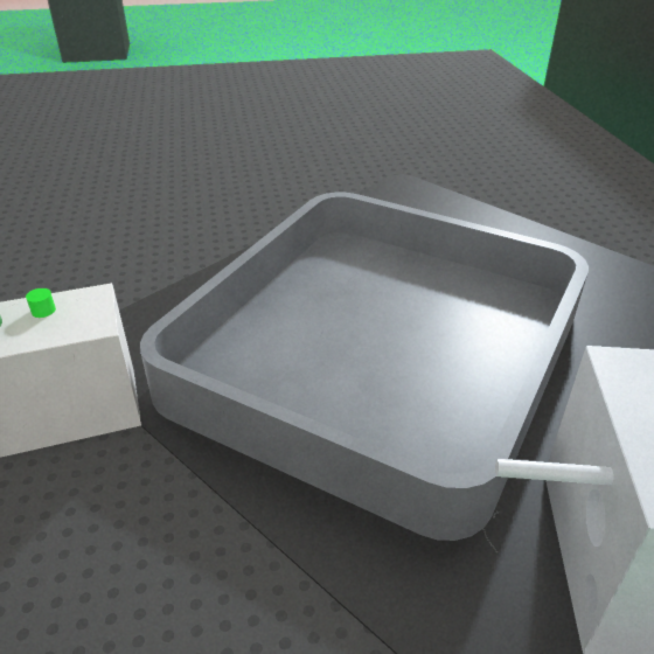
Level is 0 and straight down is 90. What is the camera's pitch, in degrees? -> 38°
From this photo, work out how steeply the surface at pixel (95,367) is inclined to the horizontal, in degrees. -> 90°
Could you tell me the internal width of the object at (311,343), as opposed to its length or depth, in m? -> 0.218 m
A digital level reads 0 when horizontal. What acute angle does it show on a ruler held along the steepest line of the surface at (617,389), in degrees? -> 0°
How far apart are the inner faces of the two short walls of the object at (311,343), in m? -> 0.247 m
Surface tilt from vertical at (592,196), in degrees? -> 90°
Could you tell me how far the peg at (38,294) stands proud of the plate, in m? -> 0.012 m
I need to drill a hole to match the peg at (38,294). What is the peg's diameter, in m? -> 0.014 m
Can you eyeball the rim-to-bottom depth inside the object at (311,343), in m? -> 0.036 m
